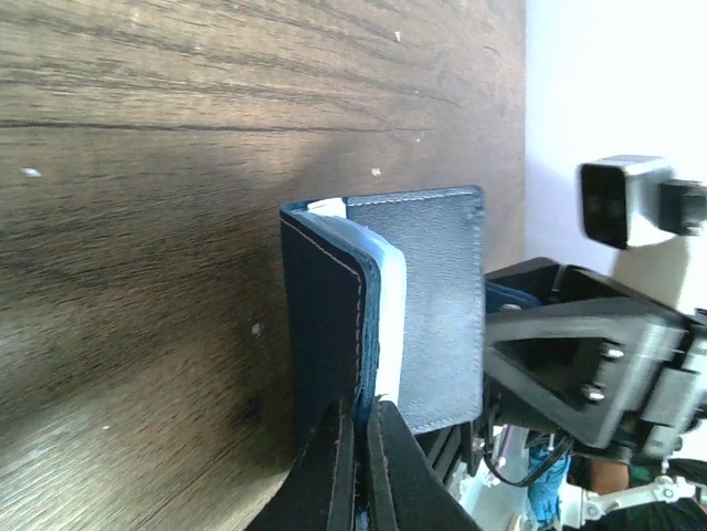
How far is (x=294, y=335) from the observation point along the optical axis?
5.68 inches

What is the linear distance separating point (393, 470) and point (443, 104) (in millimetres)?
284

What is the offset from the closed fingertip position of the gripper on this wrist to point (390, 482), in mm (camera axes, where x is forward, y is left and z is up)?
(-36, -4, 6)

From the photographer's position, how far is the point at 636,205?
0.642 ft

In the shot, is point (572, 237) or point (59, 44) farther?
point (572, 237)

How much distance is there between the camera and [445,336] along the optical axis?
16.5 cm

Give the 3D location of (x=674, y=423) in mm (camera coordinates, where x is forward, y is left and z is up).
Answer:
(183, -136, -66)

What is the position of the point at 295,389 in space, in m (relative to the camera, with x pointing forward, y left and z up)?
(0.152, 0.022, -0.042)

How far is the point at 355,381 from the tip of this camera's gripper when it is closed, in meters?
0.010

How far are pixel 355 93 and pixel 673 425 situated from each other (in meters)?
0.200

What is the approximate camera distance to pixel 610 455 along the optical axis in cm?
20.1

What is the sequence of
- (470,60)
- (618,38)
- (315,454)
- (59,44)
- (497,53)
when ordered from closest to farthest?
(315,454) → (59,44) → (470,60) → (497,53) → (618,38)

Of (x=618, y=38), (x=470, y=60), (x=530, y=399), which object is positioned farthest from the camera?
(x=618, y=38)

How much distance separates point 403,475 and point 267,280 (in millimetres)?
99

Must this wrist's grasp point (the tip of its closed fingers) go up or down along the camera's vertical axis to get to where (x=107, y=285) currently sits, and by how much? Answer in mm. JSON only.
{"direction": "up", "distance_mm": 31}

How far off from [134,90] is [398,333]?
85 millimetres

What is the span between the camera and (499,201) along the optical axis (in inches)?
18.80

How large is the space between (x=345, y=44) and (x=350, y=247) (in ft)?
0.408

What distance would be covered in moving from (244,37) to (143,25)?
3.6 cm

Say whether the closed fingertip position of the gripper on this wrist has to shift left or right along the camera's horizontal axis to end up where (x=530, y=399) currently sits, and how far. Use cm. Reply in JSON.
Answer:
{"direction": "right", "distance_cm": 7.6}

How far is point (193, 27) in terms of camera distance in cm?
11.7

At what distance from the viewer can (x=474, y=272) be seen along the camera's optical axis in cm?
16.8

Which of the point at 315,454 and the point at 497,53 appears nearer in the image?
the point at 315,454

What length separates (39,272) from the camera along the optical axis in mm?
87

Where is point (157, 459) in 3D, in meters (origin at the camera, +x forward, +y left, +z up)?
(0.114, 0.053, -0.050)

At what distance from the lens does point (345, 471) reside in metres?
0.063

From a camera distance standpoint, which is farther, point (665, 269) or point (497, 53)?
point (497, 53)
